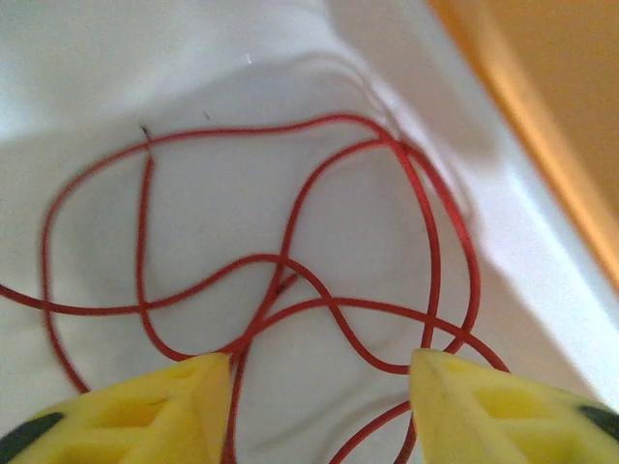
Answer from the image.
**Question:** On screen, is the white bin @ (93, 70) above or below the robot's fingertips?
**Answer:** above

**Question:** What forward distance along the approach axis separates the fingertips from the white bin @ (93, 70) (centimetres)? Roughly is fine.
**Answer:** 6 cm

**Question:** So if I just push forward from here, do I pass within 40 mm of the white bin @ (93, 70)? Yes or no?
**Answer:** no

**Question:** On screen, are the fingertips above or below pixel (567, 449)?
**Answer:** above

